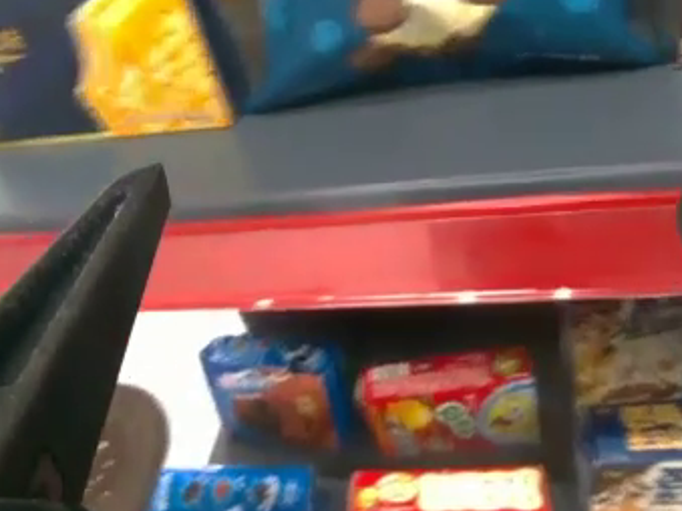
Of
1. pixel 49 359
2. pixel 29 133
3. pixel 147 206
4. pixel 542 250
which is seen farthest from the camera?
pixel 29 133

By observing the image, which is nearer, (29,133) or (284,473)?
(29,133)

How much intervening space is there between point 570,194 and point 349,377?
431 mm

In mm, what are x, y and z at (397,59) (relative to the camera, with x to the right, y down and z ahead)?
(26, -90, 303)

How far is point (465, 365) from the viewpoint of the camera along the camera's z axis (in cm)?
60.6

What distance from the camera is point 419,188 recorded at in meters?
0.27

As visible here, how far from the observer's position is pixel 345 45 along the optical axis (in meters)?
0.29

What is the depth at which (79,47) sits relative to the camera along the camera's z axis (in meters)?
0.33

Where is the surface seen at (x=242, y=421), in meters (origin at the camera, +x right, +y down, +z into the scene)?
(-0.096, 0.163, 0.669)

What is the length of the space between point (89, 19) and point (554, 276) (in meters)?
0.24

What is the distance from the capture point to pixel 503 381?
22.94 inches

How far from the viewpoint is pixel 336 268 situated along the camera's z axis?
0.29 meters

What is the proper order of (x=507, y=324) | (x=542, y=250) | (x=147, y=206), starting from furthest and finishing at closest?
(x=507, y=324)
(x=542, y=250)
(x=147, y=206)

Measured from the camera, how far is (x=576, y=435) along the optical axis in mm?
470

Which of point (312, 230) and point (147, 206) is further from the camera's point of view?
point (312, 230)

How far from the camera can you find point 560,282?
10.47 inches

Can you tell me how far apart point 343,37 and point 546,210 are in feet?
0.38

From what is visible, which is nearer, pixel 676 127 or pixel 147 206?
pixel 147 206

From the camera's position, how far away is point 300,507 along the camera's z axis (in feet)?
1.76

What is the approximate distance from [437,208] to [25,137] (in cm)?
24.9

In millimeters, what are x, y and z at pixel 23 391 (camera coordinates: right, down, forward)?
(-36, 16, 79)

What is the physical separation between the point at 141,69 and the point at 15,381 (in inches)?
10.67

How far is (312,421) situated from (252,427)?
65mm
